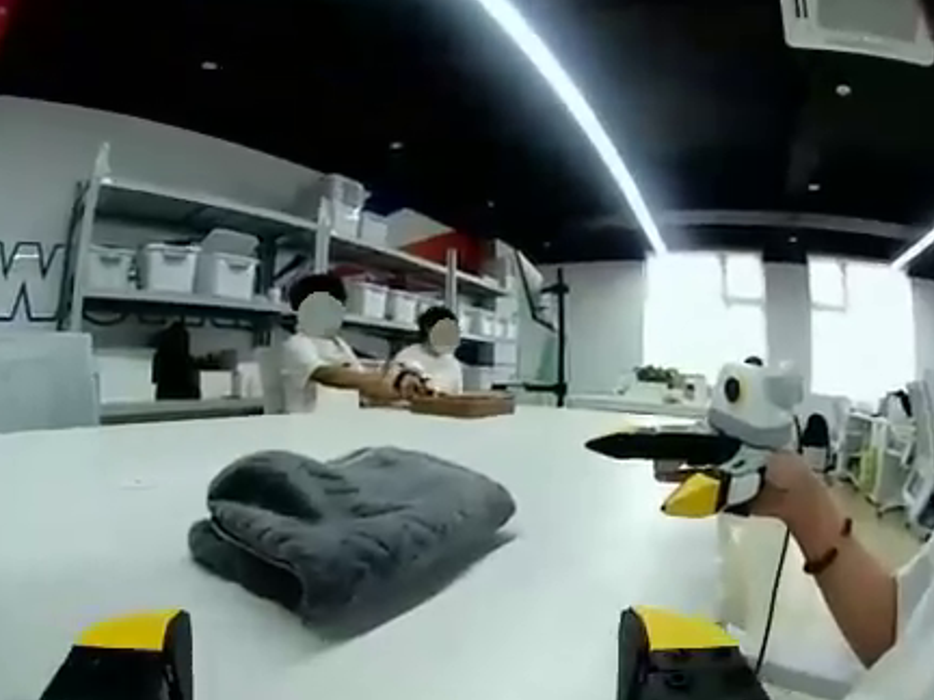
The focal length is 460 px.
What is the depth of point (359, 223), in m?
3.11
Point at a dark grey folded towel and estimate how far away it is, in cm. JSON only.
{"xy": [362, 513], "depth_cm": 31.9}
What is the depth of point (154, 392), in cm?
231.8
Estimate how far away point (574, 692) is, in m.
0.19
